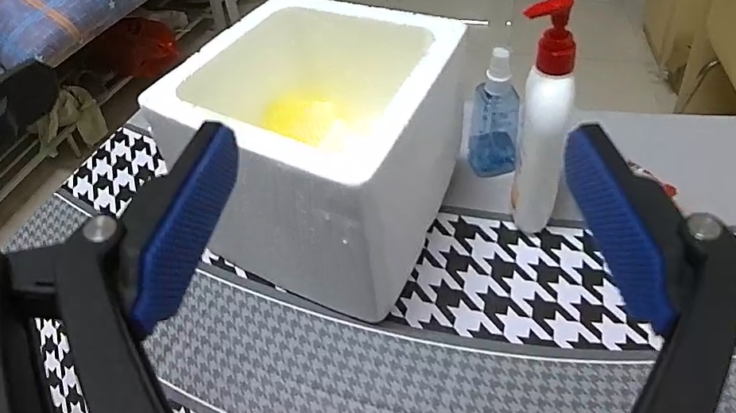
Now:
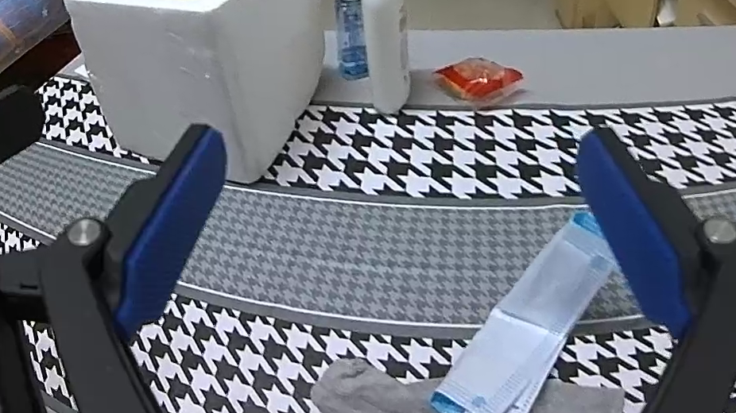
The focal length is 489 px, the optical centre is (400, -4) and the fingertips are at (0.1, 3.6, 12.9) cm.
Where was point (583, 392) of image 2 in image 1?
out of view
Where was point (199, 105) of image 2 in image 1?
[325, 265]
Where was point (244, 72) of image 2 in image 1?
[387, 232]
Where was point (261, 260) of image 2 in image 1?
out of view
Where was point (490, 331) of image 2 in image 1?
out of view
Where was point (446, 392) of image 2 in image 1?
out of view
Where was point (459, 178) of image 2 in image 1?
[609, 323]
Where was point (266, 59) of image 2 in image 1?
[409, 198]
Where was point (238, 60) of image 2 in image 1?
[383, 223]
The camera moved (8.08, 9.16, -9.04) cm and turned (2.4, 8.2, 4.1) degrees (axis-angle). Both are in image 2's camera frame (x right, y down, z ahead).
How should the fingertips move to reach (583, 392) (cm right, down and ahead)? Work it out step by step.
In image 1: out of view, so can't triangulate
Estimated depth ~ 18.2 cm
Right of the camera ~ 9.8 cm
Down from the camera ~ 21.2 cm
Offset = (right, down, depth) - fingertips = (9.8, 21.2, 18.2) - (0.1, 3.6, 12.9) = (9.7, 17.6, 5.3) cm
Between the fingers? no
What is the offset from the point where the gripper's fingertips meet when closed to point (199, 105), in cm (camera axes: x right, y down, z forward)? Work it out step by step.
In image 1: (325, 265)
Lens distortion: too large to triangulate
Estimated depth ~ 33.7 cm
Right of the camera ~ -15.0 cm
Down from the camera ~ 8.1 cm
Offset = (right, down, depth) - fingertips = (-15.0, 8.1, 33.7) - (0.1, 3.6, 12.9) = (-15.1, 4.5, 20.8) cm
Between the fingers? no
